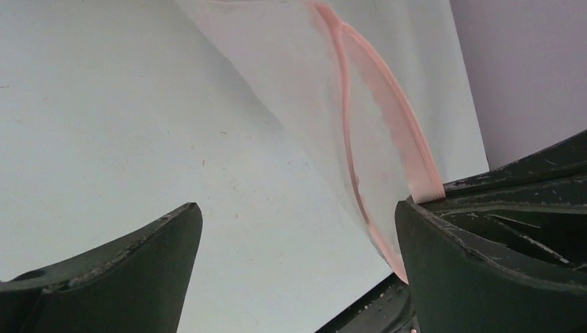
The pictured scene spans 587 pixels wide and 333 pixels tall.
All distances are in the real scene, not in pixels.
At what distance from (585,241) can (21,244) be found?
0.337 metres

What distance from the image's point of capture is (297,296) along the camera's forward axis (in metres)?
0.378

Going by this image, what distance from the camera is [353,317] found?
0.423 m

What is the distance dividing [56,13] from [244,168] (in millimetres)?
202

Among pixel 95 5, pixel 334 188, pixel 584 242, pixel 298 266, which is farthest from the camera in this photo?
pixel 334 188

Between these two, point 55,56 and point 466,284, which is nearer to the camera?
point 466,284

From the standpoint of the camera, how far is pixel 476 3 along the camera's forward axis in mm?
691

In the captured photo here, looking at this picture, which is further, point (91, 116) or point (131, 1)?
point (131, 1)

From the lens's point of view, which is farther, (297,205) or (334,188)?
(334,188)

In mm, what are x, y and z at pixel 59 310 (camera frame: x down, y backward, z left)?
(27, -64, 43)

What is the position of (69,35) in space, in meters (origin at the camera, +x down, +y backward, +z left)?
(-0.104, -0.273, 0.179)

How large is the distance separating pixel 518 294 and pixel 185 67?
323 mm

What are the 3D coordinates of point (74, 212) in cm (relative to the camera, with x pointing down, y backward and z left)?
(3.5, -26.3, 16.7)

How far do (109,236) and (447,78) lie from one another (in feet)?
1.979

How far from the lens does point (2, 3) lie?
0.251 metres

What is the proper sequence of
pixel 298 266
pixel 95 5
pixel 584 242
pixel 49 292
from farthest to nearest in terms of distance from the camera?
1. pixel 298 266
2. pixel 95 5
3. pixel 584 242
4. pixel 49 292

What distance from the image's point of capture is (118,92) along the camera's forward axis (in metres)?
0.290

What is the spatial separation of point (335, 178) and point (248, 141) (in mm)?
129

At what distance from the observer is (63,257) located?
0.256 metres

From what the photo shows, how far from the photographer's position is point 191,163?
32.2 centimetres

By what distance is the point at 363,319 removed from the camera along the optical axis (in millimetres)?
431

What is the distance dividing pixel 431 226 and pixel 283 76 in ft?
1.020

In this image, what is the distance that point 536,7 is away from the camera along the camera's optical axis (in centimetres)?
61.8
